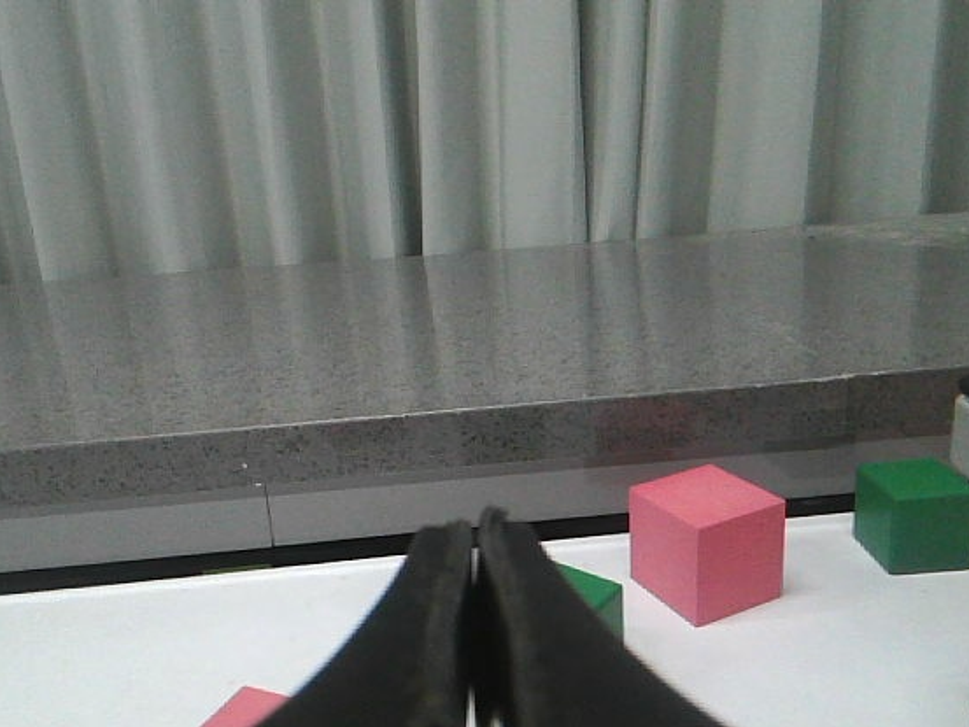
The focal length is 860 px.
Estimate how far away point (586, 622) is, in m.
0.090
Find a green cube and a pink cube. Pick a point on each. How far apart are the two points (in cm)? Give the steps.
Green cube: pixel (917, 515), depth ≈ 48.5 cm
Pink cube: pixel (707, 526), depth ≈ 44.6 cm
Gap in the image plane ≈ 12.7 cm
Depth gap = 48.5 - 44.6 = 3.9 cm
Distance = √(gap in the image plane² + depth gap²) = √(12.7² + 3.9²) = 13.3 cm
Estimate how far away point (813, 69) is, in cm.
110.0
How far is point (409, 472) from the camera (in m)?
0.545
